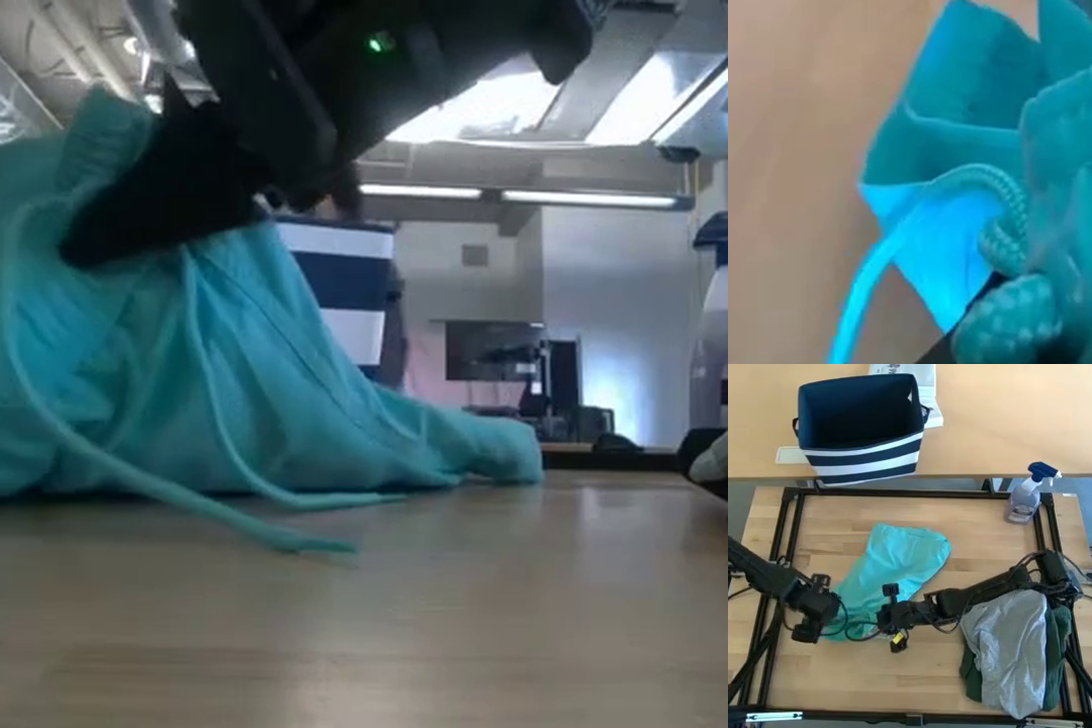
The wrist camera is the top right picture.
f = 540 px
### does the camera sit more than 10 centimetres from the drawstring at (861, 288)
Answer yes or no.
yes

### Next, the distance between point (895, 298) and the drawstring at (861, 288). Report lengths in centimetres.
1.3 centimetres

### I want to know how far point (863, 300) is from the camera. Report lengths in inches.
7.6 inches

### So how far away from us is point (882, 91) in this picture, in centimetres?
25.2 centimetres

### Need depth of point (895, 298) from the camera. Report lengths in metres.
0.199 metres

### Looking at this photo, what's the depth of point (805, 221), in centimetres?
21.3 centimetres

